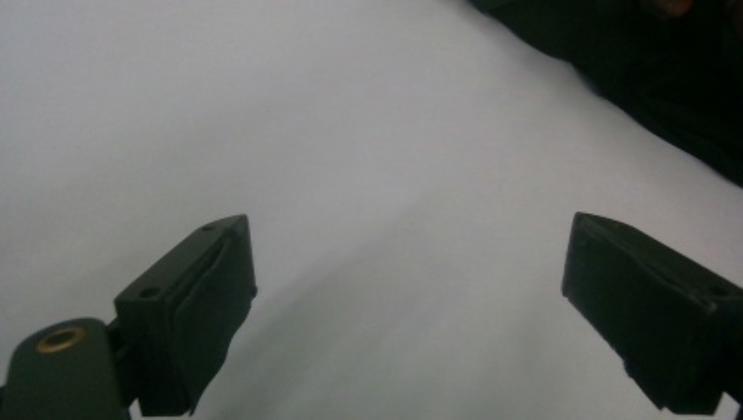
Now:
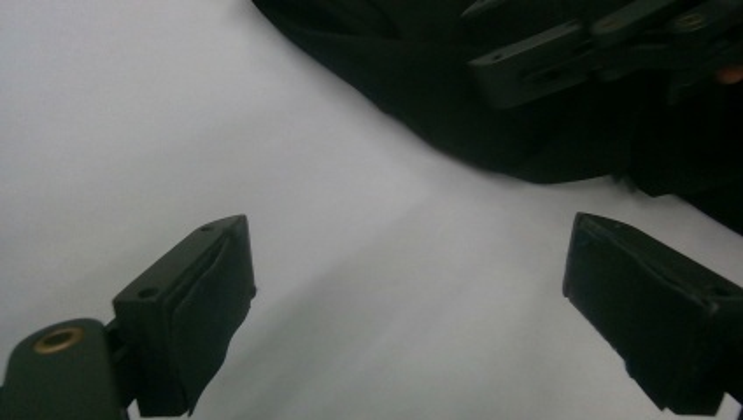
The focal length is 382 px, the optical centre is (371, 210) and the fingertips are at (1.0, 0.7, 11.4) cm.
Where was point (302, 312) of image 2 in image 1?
[302, 306]
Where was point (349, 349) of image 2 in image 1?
[348, 342]
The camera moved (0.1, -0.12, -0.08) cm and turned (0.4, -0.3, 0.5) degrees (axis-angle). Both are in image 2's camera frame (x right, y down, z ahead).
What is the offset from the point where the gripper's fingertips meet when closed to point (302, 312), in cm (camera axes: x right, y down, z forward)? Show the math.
Match in image 1: (302, 306)
Lens distortion: small
Corrected for the turn = (302, 306) rotated by (-0.4, 0.3, -0.5) degrees = (305, 309)
Shift in x = 305 − 302 = 3 px, too small to triangulate
Depth ≈ 13.4 cm
Right of the camera = (x − centre x) × depth ÷ focal length = (302 − 371) × 13.4 ÷ 382 = -2.4 cm
Down from the camera = (y − centre y) × depth ÷ focal length = (312 − 210) × 13.4 ÷ 382 = 3.6 cm
From the fingertips = (right, down, depth) − fingertips = (-2.4, 3.6, 13.4) − (1.0, 0.7, 11.4) = (-3.4, 2.9, 2.0) cm
Would the fingertips close on that exact spot? no
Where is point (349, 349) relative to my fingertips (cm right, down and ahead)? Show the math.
Match in image 1: (348, 342)
Lens distortion: small
Corrected for the turn = (348, 342) rotated by (-0.4, 0.3, -0.5) degrees = (351, 345)
Shift in y = 345 − 349 = -4 px, too small to triangulate
Depth ≈ 13.0 cm
Right of the camera = (x − centre x) × depth ÷ focal length = (349 − 371) × 13.0 ÷ 382 = -0.7 cm
Down from the camera = (y − centre y) × depth ÷ focal length = (349 − 210) × 13.0 ÷ 382 = 4.7 cm
From the fingertips = (right, down, depth) − fingertips = (-0.7, 4.7, 13.0) − (1.0, 0.7, 11.4) = (-1.7, 4.0, 1.6) cm
Would the fingertips close on that exact spot? no
